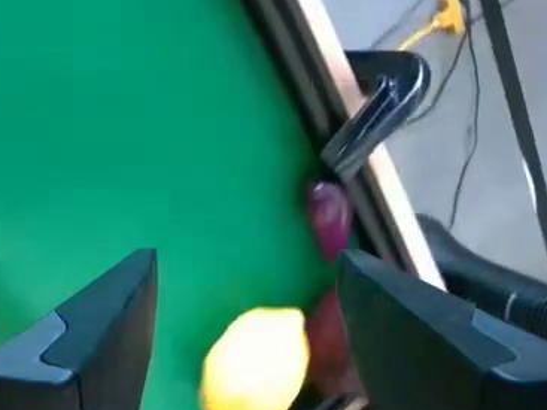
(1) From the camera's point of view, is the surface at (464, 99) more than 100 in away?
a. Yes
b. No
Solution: b.
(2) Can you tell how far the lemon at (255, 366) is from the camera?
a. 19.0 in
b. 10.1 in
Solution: b.
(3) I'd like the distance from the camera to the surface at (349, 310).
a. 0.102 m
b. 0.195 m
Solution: a.
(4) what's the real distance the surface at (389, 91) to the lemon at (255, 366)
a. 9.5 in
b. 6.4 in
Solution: b.
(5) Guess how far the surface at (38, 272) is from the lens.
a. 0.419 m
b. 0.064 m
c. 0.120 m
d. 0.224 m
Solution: d.
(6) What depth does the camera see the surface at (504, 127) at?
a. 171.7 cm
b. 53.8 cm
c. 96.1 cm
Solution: a.
